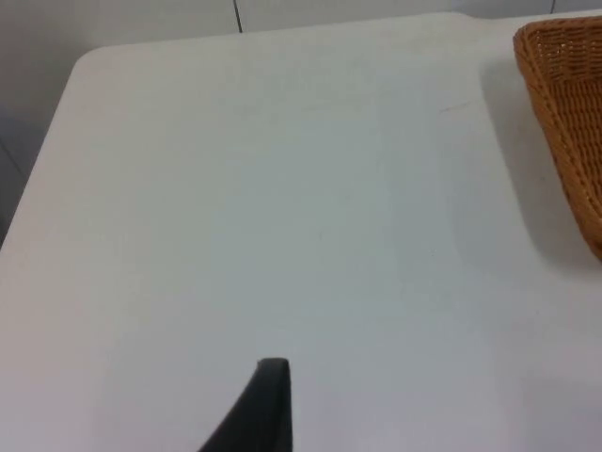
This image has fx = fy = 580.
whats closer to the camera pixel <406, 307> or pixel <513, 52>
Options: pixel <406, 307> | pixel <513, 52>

pixel <406, 307>

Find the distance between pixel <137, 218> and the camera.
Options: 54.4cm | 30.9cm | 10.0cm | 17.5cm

54.4cm

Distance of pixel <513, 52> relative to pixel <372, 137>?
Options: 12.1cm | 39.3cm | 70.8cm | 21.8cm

21.8cm

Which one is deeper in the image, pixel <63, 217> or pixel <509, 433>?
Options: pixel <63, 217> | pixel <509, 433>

pixel <63, 217>

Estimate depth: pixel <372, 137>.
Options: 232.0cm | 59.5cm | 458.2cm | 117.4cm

59.5cm

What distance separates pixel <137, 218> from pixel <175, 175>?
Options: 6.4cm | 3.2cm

6.4cm

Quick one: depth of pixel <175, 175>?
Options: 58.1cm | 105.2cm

58.1cm

